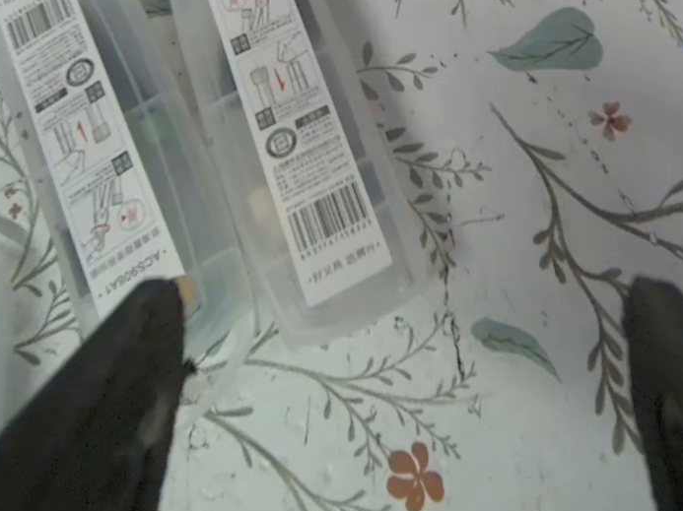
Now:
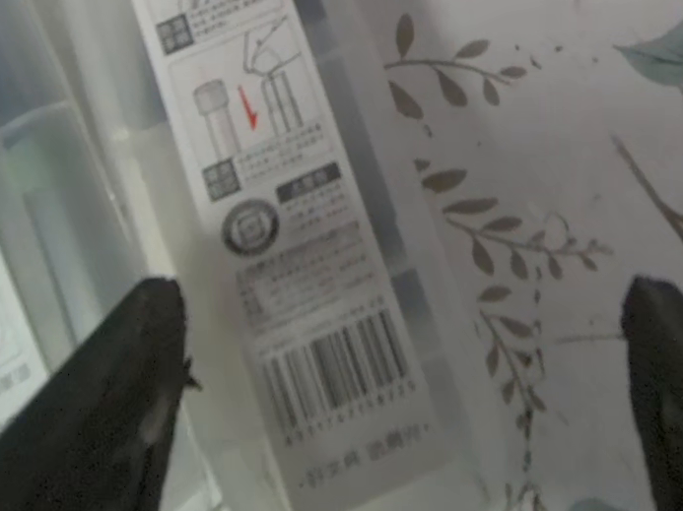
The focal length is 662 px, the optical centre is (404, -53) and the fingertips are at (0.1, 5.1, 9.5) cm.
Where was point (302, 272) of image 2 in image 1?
[309, 164]
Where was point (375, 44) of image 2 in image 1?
[350, 54]
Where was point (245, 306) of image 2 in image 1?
[278, 185]
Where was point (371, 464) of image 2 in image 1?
[347, 267]
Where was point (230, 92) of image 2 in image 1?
[270, 72]
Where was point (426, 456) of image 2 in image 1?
[378, 261]
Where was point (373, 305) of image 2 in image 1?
[347, 180]
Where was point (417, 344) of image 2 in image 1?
[372, 201]
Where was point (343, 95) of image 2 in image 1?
[331, 73]
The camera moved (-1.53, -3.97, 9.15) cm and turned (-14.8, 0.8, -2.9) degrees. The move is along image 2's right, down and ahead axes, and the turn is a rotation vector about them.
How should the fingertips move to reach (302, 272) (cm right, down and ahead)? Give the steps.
In image 1: (309, 164)
Lens distortion: small
Corrected for the turn = (309, 164) rotated by (14.8, -0.8, 2.9) degrees = (298, -19)
Disparity in y = -19 - 272 = -291 px
Pixels from centre = -19 - (-53) = 34 px
Depth = (focal length × move down - pixels from centre × move ahead) / disparity = (662 × (-3.97) - 34 × 9.15) / (-291) = (-2628.14 - 311.1) / (-291) = -2939.24 / (-291) = 10.1 cm
Right of the camera ≈ -1.6 cm
Down from the camera ≈ 4.6 cm
Offset = (right, down, depth) - fingertips = (-1.6, 4.6, 10.1) - (0.1, 5.1, 9.5) = (-1.7, -0.5, 0.6) cm
Between the fingers? maybe
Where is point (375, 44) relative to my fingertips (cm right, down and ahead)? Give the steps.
In image 1: (350, 54)
Lens distortion: small
Corrected for the turn = (350, 54) rotated by (14.8, -0.8, 2.9) degrees = (340, -121)
Disparity in y = -121 - 44 = -165 px
Pixels from centre = -121 - (-53) = -68 px
Depth = (focal length × move down - pixels from centre × move ahead) / disparity = (662 × (-3.97) - (-68) × 9.15) / (-165) = (-2628.14 - (-622.2)) / (-165) = -2005.94 / (-165) = 12.2 cm
Right of the camera = (x - centre x) × depth / focal length = (375 - 404) × 12.2 / 662 = -0.5 cm
Down from the camera = (y - centre y) × depth / focal length = (44 - (-53)) × 12.2 / 662 = 1.8 cm
Offset = (right, down, depth) - fingertips = (-0.5, 1.8, 12.2) - (0.1, 5.1, 9.5) = (-0.6, -3.3, 2.7) cm
Between the fingers? no
